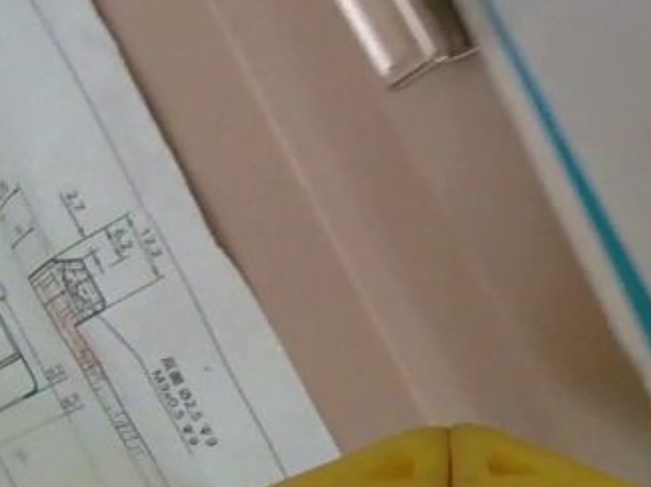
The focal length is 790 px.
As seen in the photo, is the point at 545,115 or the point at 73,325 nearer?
the point at 545,115

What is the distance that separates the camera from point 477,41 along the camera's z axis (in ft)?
0.313

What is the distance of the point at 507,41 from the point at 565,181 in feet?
0.062

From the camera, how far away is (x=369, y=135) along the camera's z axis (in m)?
0.110

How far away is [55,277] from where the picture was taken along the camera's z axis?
0.160 meters

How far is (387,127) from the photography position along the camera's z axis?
108mm

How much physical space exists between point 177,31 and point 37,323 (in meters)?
0.074

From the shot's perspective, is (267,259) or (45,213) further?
(45,213)

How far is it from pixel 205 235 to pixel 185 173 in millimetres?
11

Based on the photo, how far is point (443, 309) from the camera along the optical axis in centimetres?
11.2

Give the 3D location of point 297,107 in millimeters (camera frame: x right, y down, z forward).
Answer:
(-4, -20, 116)

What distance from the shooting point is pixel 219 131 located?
0.126m

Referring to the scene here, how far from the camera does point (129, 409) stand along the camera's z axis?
16.0cm

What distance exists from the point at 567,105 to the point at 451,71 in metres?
0.016

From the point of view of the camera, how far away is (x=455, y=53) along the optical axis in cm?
9.7

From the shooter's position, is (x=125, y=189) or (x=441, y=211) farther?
(x=125, y=189)

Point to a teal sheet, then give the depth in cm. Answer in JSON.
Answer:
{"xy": [645, 315], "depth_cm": 9.5}

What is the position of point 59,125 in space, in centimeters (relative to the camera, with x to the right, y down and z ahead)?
(-4.6, -2.1, 14.5)
